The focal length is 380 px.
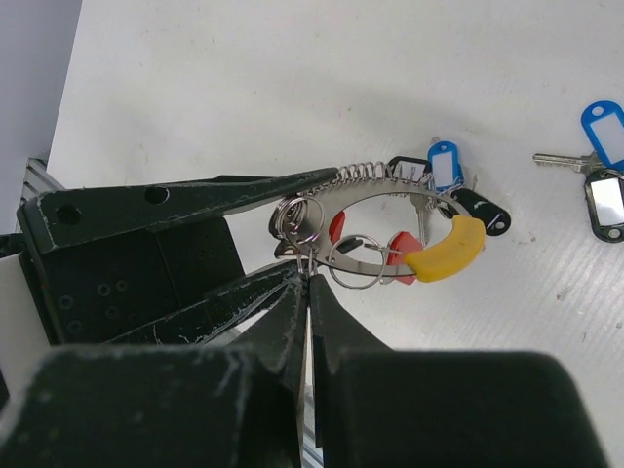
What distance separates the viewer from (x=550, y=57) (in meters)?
0.260

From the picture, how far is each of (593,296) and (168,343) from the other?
0.265 m

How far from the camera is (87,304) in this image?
0.474 feet

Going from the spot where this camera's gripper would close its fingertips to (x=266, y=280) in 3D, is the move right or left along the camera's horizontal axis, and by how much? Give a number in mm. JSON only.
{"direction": "left", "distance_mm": 19}

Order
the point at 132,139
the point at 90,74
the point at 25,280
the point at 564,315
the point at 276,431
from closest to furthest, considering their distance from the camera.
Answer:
the point at 276,431 < the point at 25,280 < the point at 564,315 < the point at 132,139 < the point at 90,74

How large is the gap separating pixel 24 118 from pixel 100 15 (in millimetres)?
226

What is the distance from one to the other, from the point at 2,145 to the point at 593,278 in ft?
2.615

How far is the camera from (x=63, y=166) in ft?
1.940

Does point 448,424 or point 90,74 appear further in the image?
point 90,74

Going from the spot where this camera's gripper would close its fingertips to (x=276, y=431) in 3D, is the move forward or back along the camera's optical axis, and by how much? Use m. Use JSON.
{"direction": "back", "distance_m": 0.096}

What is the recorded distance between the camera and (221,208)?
16.2 centimetres

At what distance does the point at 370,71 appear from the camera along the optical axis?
32.8 cm

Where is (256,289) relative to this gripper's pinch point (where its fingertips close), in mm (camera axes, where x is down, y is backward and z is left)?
(5, -14, 23)

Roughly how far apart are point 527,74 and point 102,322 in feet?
0.995

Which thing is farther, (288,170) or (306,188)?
(288,170)

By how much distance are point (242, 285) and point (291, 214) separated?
38 mm

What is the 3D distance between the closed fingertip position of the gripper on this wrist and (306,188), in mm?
46

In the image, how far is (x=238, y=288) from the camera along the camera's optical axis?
16.2 cm

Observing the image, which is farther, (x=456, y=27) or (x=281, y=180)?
(x=456, y=27)

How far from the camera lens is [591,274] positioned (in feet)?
0.826

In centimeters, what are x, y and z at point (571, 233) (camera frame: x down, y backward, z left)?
(-0.2, -25.7, -17.7)

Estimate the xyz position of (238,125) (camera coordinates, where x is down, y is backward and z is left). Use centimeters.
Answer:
(-11.9, -40.5, 8.0)

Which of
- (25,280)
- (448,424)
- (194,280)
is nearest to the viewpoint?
(448,424)

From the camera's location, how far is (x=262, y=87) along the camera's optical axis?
38.7 centimetres

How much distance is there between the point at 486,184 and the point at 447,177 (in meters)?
0.035

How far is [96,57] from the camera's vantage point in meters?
0.539

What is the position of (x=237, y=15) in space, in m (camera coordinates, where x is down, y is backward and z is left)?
(-0.237, -0.402, 0.081)
